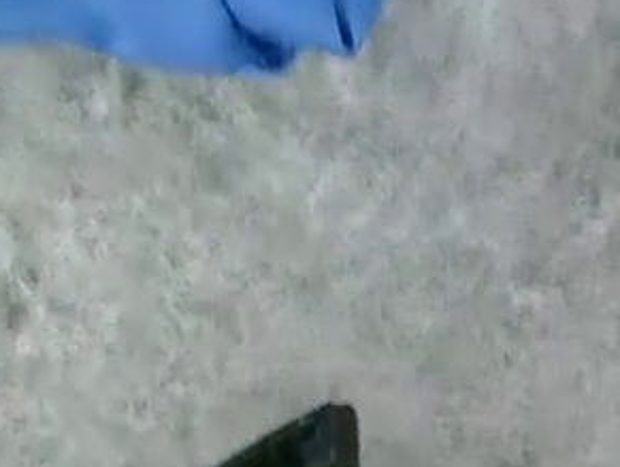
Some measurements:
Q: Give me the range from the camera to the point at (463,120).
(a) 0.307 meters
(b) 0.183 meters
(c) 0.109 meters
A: b
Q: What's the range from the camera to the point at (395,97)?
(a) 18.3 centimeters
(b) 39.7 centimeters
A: a
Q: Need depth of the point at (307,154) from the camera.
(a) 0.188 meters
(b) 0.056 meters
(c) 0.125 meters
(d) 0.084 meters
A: a
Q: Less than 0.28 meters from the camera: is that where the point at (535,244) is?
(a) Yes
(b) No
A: a
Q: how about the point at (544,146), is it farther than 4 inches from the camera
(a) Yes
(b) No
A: a
